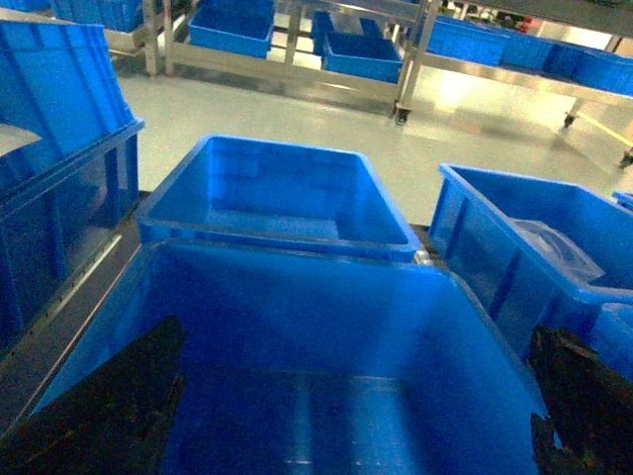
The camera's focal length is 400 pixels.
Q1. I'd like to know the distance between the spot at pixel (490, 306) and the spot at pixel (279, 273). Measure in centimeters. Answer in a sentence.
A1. The straight-line distance between the spot at pixel (490, 306) and the spot at pixel (279, 273) is 36.9 cm.

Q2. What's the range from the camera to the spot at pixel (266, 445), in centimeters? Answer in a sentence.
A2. The camera sees the spot at pixel (266, 445) at a depth of 38.9 cm.

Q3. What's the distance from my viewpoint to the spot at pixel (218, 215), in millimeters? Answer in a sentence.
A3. From where the picture was taken, the spot at pixel (218, 215) is about 802 mm away.

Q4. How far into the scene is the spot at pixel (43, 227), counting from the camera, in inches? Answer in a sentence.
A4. The distance from the camera to the spot at pixel (43, 227) is 18.7 in.

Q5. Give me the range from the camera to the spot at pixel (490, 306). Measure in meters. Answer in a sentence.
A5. The z-distance from the camera to the spot at pixel (490, 306) is 0.613 m.

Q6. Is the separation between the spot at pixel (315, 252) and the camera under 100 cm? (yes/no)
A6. Yes

